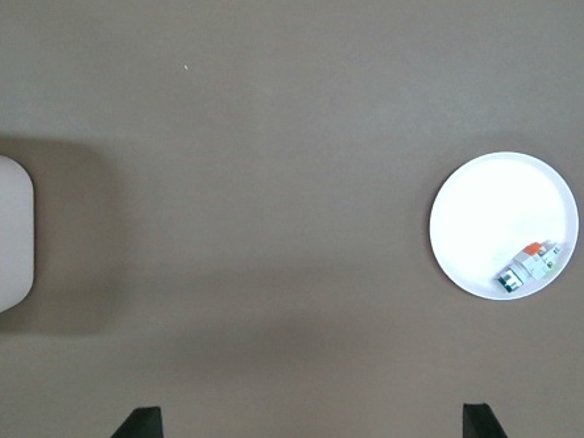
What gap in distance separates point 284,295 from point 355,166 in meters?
0.19

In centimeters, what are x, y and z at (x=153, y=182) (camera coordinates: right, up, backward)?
(-17.6, 4.7, -67.5)

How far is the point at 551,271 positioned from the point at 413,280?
172 millimetres

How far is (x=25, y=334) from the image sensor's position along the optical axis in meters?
0.71

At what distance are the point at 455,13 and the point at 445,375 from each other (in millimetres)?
462

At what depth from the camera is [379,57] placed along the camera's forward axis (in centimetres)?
62.8

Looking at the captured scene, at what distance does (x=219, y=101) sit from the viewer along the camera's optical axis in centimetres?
65.7

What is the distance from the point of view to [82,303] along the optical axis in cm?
70.1

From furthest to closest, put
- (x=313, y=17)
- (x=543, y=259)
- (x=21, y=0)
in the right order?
(x=21, y=0) > (x=313, y=17) > (x=543, y=259)

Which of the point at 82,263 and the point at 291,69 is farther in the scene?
the point at 82,263

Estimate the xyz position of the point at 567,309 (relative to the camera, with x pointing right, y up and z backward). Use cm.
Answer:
(35.8, -11.8, -62.3)

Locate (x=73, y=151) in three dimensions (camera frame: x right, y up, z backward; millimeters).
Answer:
(-279, 86, -685)

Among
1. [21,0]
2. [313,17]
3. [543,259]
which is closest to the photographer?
[543,259]

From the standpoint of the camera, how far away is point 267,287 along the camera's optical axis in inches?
26.32

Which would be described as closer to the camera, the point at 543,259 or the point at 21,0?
the point at 543,259

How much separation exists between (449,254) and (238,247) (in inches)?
10.62

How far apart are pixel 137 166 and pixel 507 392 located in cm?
56.6

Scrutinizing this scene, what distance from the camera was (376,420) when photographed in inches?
26.21

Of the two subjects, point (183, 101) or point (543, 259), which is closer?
point (543, 259)

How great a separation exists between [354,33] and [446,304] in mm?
362

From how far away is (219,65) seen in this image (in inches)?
25.70

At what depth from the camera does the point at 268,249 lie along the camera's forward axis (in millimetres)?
664

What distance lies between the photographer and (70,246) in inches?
27.40
